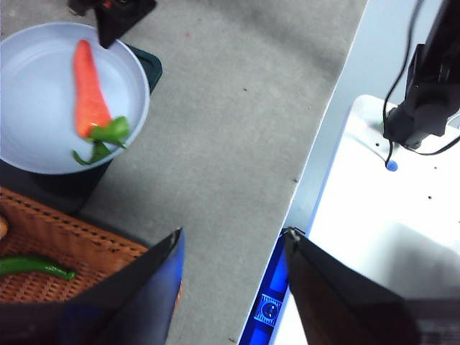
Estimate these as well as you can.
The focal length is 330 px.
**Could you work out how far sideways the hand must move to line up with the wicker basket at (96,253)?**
Left 0.152 metres.

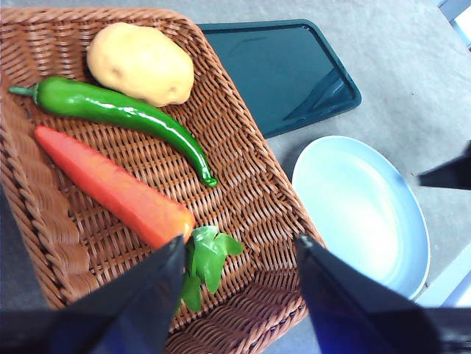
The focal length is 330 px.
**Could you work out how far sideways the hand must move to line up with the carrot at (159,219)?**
Left 0.059 metres.

